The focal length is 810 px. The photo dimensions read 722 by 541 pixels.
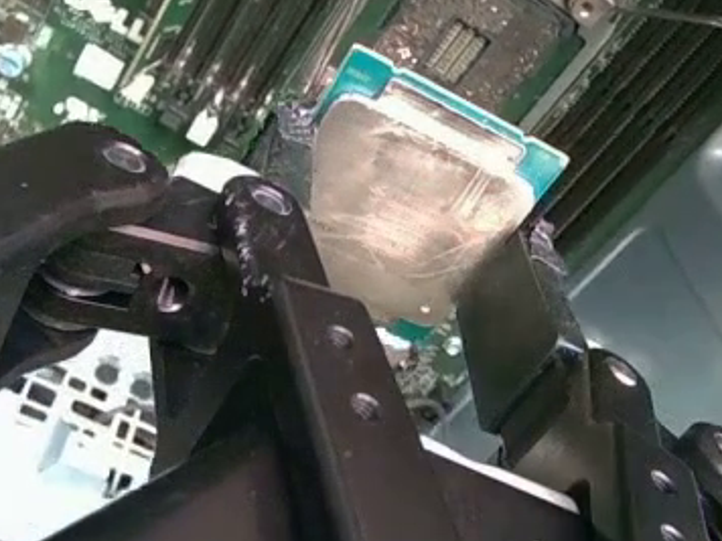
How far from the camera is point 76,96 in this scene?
268 millimetres

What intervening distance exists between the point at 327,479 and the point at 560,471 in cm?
4.7

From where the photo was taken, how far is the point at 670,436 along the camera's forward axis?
116 millimetres

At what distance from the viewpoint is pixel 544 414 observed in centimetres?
11.9

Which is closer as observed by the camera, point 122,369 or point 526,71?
point 526,71

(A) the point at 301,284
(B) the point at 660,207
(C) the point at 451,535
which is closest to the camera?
(C) the point at 451,535

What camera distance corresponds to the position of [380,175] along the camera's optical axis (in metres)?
0.14

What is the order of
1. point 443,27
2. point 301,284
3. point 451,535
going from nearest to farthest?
1. point 451,535
2. point 301,284
3. point 443,27

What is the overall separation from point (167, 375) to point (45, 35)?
18.9 cm

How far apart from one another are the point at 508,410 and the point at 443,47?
0.511ft

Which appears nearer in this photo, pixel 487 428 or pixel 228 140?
pixel 487 428

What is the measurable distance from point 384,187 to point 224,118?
131 millimetres

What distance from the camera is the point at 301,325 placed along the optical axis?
86mm

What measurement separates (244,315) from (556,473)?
46mm

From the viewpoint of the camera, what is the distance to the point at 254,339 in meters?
0.09

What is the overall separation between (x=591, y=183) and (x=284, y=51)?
0.381 feet

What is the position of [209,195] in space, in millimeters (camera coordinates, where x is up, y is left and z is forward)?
(11, 22, 117)

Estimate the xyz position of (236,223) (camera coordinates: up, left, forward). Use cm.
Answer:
(0.6, 1.6, 10.6)

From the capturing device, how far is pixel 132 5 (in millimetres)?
250

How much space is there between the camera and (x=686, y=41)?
0.26 m

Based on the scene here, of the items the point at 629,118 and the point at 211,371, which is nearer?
the point at 211,371

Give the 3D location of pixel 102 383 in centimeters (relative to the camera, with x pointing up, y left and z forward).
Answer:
(-4.9, 11.3, 34.9)

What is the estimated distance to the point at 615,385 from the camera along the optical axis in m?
0.12
